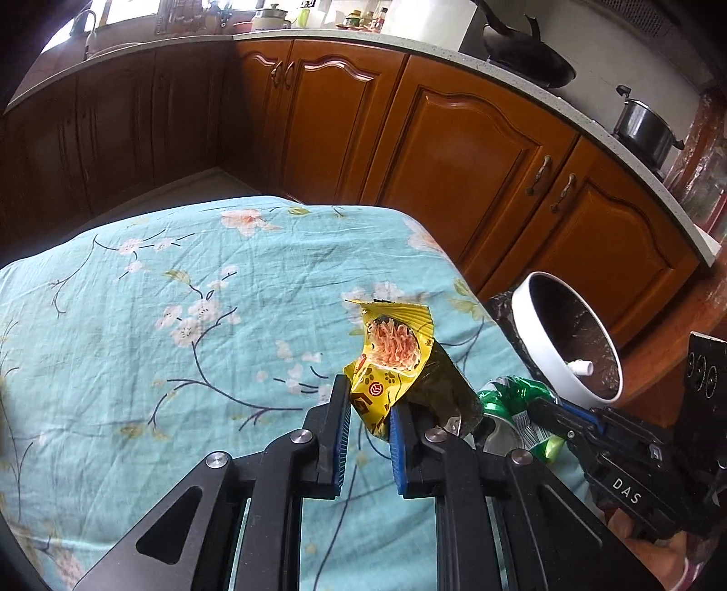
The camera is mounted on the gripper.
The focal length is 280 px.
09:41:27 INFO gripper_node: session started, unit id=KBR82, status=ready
does the point at (188, 270) sit closer to the lens than the point at (539, 137) does
Yep.
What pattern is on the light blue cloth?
It has blossoming branches with pale white and pink flowers.
Length of the straight line joining the floral tablecloth located at (182, 318) and the point at (151, 262)? Answer in inches. Reply in plain English.
From the floral tablecloth located at (182, 318) to the point at (151, 262) it is 2.7 inches.
Under 3.3 inches from the camera, the floral tablecloth located at (182, 318)?
Nope.
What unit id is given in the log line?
KBR82
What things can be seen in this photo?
There are black grippers, a yellow snack packet, a crumpled green can, a bin, a cloth-covered surface, wooden cabinets and cookware on a counter.
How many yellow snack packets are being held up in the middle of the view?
Just one
